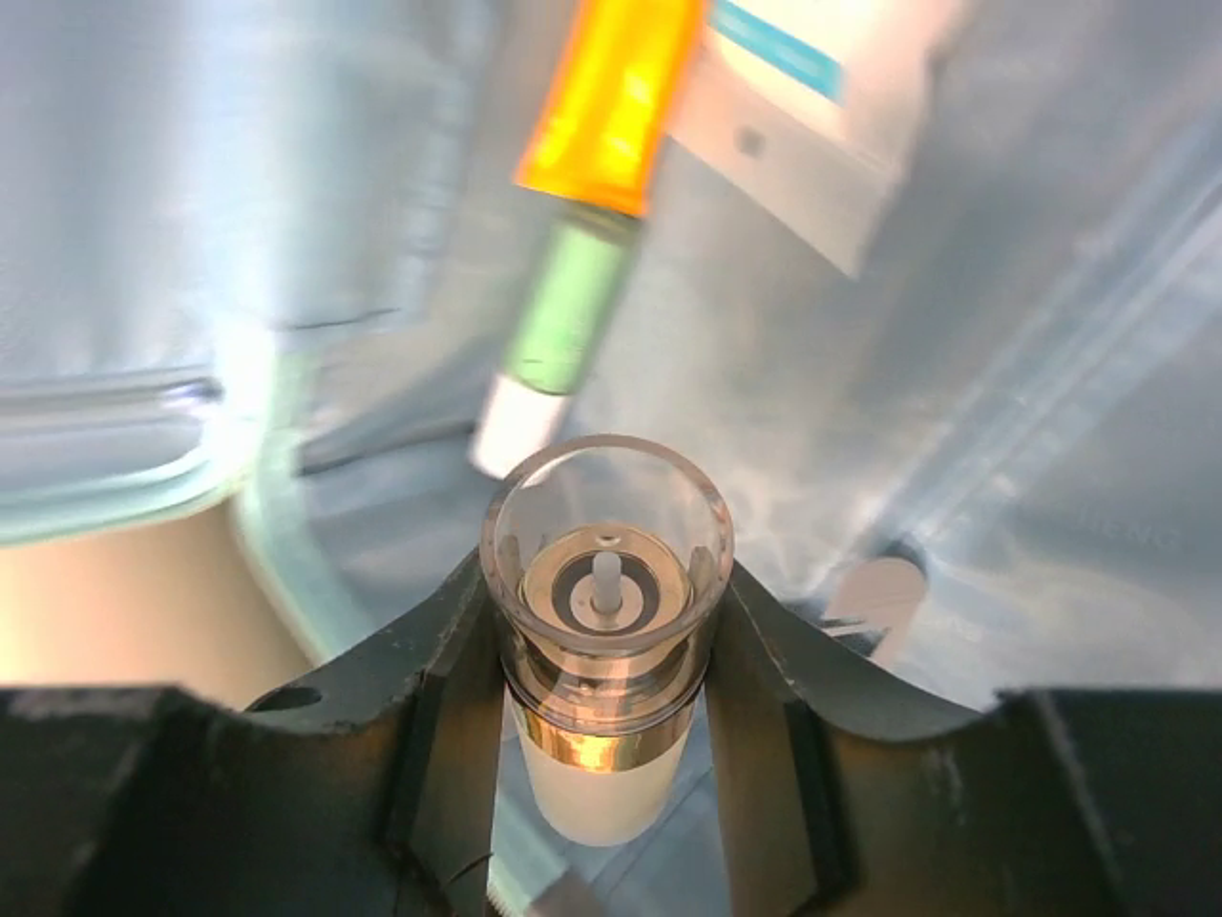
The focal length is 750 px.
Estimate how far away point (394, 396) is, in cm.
29.7
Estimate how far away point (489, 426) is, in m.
0.316
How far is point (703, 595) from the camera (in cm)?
10.2
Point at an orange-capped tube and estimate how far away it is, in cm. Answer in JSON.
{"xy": [592, 151], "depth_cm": 26.0}
